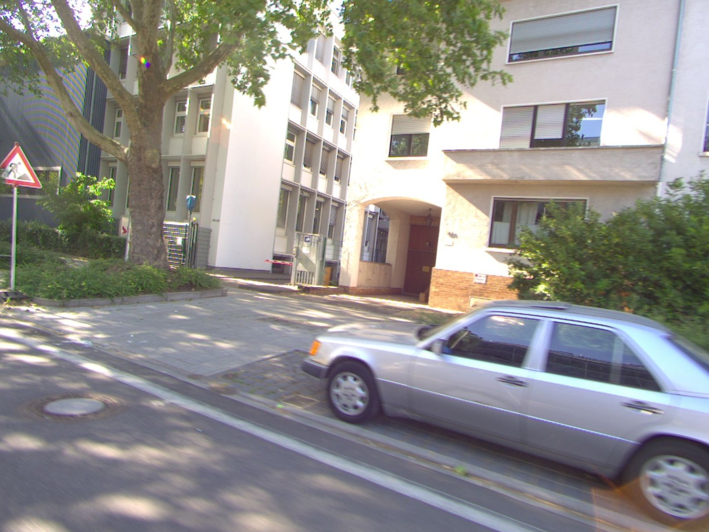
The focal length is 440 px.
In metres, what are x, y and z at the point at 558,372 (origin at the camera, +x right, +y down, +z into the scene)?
(1.71, 0.86, 3.60)

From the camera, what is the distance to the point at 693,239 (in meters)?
9.01

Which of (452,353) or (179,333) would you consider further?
(179,333)

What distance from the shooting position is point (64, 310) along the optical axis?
8.69 meters

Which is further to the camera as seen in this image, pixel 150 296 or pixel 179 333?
pixel 150 296

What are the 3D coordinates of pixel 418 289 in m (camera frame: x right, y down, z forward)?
(3.37, 1.18, 22.90)

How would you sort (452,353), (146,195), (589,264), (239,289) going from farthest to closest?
1. (239,289)
2. (146,195)
3. (589,264)
4. (452,353)

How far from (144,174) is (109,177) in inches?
753

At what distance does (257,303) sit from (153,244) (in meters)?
3.00

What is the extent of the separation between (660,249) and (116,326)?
11.2 m

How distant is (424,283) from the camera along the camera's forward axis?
22776 mm

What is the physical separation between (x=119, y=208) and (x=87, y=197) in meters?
3.14

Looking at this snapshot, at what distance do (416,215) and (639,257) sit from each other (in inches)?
548

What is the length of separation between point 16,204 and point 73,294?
86.5 ft

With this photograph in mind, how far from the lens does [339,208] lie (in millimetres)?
32697

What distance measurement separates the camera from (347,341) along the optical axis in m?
4.59

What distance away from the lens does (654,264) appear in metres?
9.38

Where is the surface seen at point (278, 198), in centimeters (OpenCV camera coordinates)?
(-447, -380, 2612)

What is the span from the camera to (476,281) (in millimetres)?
15095

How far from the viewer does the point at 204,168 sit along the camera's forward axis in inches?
884

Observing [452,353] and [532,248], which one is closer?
[452,353]

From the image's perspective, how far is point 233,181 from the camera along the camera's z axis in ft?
75.4

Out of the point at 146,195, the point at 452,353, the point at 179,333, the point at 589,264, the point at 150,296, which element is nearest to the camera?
the point at 452,353
